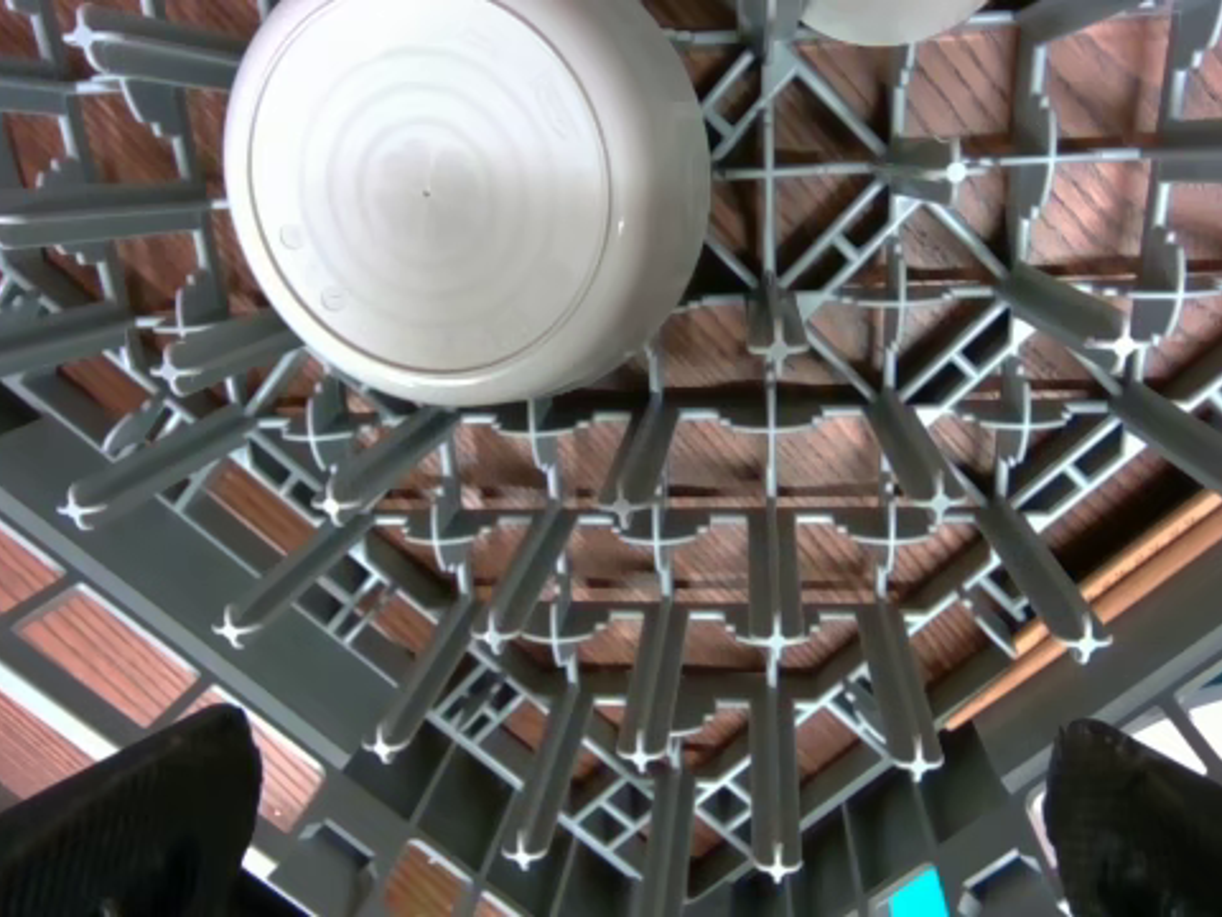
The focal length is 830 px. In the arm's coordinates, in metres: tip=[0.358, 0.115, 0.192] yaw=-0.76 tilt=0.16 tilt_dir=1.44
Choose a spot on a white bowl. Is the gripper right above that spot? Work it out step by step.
White bowl: pixel (469, 156)
Where the gripper would land: (709, 379)
Offset right in the picture ≈ -0.049 m
Offset up in the picture ≈ 0.066 m
Picture right, in the arm's axes = (cos(yaw), sin(yaw)) = (cos(-0.76), sin(-0.76)) = (0.725, -0.689)
Picture up, in the arm's axes = (-sin(yaw), cos(yaw)) = (0.689, 0.725)
Move = offset right · picture right + offset up · picture up = -0.049 · (0.725, -0.689) + 0.066 · (0.689, 0.725) = (0.010, 0.082) m
New position = tip + move = (0.358, 0.115) + (0.010, 0.082) = (0.368, 0.197) m
Length of the move = √(0.010² + 0.082²) = 0.083 m
Lined up (within 0.02 m)? 0.083 ≥ 0.02, so no
